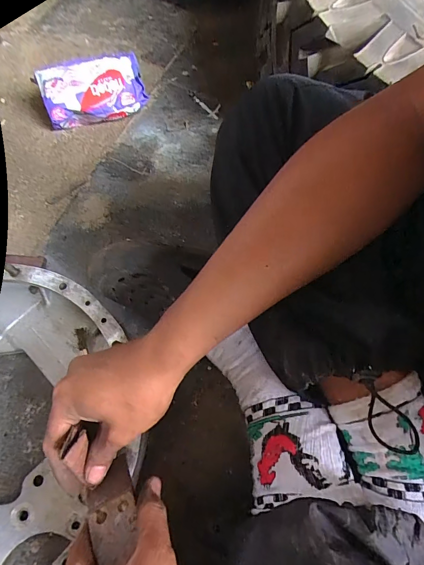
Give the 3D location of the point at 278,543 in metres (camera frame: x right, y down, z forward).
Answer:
(0.045, 0.176, 0.234)

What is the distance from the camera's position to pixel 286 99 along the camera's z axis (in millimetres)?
303

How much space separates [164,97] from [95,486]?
0.573m

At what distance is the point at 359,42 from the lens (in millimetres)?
389

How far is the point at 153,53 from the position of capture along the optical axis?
63.6 cm

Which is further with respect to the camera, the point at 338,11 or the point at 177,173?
the point at 177,173

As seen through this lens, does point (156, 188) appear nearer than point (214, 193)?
No

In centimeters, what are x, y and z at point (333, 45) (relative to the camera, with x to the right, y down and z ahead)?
(13.8, -27.0, 39.5)

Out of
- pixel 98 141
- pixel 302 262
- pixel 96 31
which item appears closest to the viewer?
pixel 302 262

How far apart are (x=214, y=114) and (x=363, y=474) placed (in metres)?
0.552

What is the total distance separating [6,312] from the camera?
0.444 meters

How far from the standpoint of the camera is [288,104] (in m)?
0.306

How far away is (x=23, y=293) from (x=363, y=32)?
50.9 cm

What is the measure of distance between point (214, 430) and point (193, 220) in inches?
11.53

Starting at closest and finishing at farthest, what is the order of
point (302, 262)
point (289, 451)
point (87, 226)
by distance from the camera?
1. point (302, 262)
2. point (289, 451)
3. point (87, 226)

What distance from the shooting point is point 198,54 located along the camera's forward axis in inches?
25.55

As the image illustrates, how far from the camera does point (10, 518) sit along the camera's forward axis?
0.364 meters

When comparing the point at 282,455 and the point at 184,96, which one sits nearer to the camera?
the point at 282,455

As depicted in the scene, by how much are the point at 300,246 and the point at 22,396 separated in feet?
1.250

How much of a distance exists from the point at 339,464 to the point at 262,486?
69mm

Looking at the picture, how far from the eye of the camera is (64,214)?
515 mm

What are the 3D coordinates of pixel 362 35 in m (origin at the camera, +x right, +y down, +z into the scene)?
(0.167, -0.274, 0.385)

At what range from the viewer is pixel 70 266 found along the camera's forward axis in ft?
1.610
